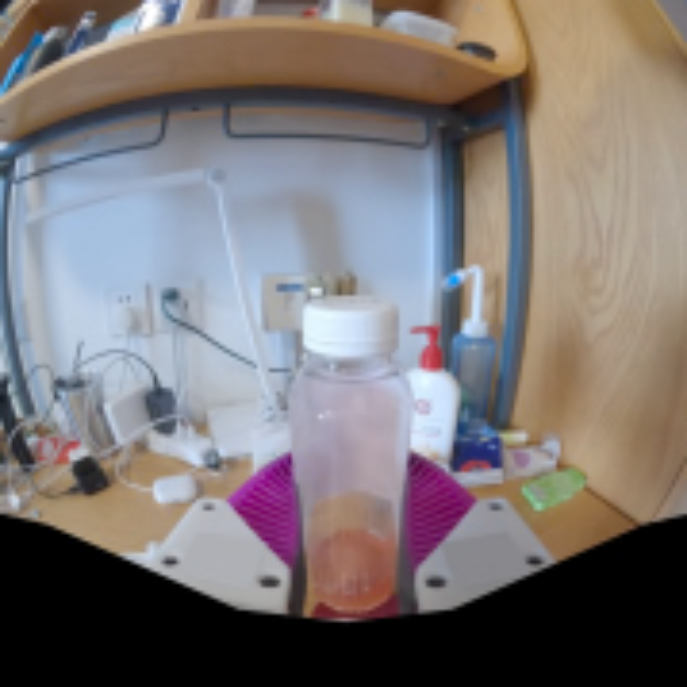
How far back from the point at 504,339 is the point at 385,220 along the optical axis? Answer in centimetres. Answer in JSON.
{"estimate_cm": 10.8}

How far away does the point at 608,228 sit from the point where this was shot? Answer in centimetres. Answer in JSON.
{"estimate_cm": 26.8}

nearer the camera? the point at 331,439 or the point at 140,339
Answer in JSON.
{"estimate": "point at 331,439"}

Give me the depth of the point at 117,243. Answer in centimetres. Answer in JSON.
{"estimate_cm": 43.0}

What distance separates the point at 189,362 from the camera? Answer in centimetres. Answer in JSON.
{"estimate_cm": 51.5}

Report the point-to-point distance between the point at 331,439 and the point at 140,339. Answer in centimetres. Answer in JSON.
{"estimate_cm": 50.1}

